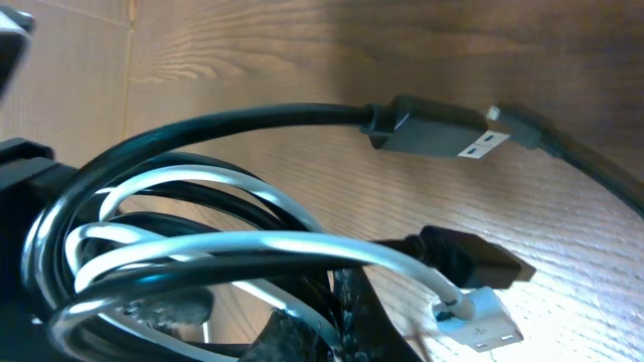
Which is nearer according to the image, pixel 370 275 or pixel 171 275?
pixel 171 275

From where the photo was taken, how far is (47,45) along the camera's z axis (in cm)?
71.0

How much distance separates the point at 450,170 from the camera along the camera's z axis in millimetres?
176

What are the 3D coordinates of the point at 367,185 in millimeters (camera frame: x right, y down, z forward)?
(33, 4, 219)

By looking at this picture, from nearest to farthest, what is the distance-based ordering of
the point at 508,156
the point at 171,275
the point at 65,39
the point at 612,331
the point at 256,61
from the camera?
the point at 171,275, the point at 612,331, the point at 508,156, the point at 256,61, the point at 65,39

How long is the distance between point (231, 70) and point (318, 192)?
208 millimetres

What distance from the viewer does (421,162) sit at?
0.621ft

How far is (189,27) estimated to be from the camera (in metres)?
0.492

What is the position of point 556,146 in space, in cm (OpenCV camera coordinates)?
(10.2, -1.4, 13.9)

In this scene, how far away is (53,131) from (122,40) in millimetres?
269

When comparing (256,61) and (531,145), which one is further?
(256,61)

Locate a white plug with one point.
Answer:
(483,321)

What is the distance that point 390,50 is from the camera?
208mm

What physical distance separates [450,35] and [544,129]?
0.072m

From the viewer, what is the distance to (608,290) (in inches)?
4.95

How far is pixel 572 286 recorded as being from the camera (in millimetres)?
134

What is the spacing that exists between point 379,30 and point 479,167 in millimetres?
113

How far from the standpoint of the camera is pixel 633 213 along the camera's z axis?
0.121 metres
